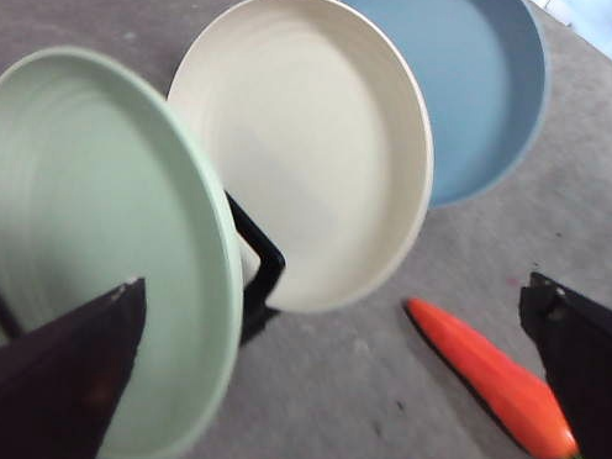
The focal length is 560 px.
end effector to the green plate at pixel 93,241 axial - 15.9 cm
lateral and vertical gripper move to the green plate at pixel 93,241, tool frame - 13.2 cm to the left and 6.6 cm down
